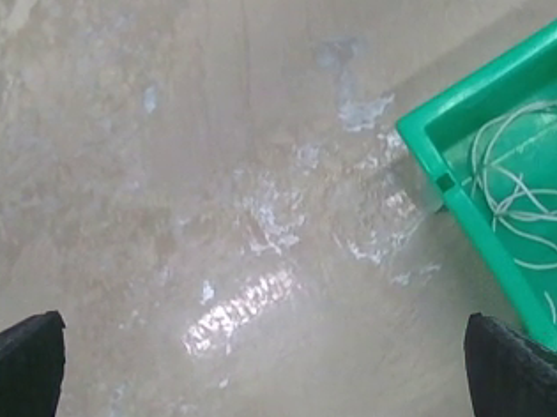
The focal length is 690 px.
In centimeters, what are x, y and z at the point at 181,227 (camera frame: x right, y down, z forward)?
(-5.6, 1.1, 39.7)

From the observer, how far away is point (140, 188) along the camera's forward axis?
403 millimetres

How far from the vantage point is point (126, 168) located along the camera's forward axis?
1.331 feet

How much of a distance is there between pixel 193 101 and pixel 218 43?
3.7 centimetres

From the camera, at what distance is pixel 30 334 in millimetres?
131

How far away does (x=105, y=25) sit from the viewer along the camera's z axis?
1.365 ft

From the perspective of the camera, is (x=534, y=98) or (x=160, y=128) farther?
(x=160, y=128)

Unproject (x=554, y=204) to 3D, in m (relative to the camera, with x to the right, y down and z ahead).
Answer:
(0.147, -0.002, 0.362)

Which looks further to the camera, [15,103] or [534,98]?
[15,103]

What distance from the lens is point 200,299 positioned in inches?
15.41

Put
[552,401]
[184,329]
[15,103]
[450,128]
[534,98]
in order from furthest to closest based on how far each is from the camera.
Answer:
[15,103] > [184,329] > [534,98] > [450,128] > [552,401]

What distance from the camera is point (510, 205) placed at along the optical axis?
1.199ft

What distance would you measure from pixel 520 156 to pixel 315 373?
16.2 cm

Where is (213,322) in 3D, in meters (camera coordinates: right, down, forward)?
(-0.037, 0.064, 0.389)

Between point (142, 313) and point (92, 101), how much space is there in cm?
12.9

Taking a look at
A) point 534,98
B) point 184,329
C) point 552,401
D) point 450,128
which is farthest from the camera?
point 184,329

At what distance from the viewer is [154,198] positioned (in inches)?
15.79

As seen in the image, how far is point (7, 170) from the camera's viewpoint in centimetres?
41.7

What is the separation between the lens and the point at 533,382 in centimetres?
10.5

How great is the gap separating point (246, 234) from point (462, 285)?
0.401 ft

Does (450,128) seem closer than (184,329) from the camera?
Yes

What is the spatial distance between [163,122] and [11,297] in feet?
0.449

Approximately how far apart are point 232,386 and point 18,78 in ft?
0.737
